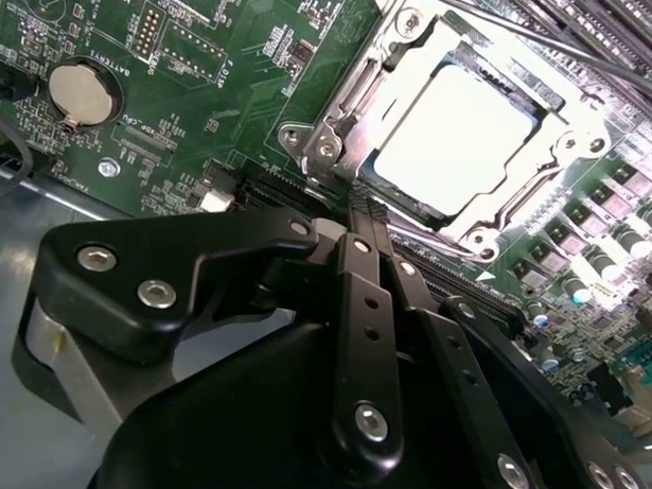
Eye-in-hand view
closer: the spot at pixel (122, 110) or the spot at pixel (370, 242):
The spot at pixel (370, 242).
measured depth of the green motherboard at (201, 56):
5.3 in.
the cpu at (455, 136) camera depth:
5.5 in.
